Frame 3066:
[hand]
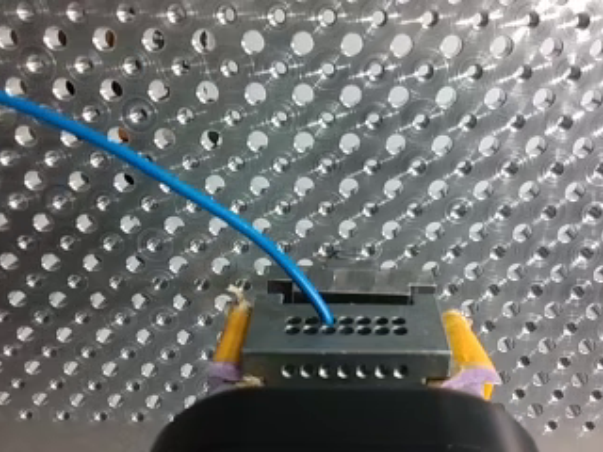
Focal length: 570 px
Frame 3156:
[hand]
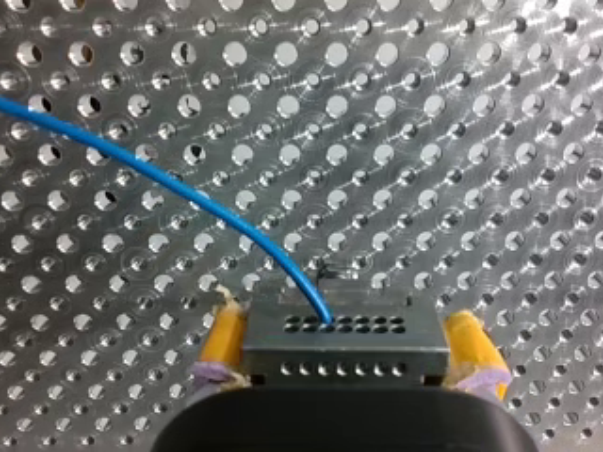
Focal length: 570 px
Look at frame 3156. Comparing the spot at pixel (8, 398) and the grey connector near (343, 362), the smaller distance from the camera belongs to the grey connector near (343, 362).
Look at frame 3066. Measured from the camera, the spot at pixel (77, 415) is 0.311 metres away.
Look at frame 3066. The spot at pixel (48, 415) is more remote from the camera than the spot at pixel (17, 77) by 0.064 metres.
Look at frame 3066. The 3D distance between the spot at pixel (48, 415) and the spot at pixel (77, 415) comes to 0.016 metres.
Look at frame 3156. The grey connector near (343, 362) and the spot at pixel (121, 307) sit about 0.179 metres from each other.
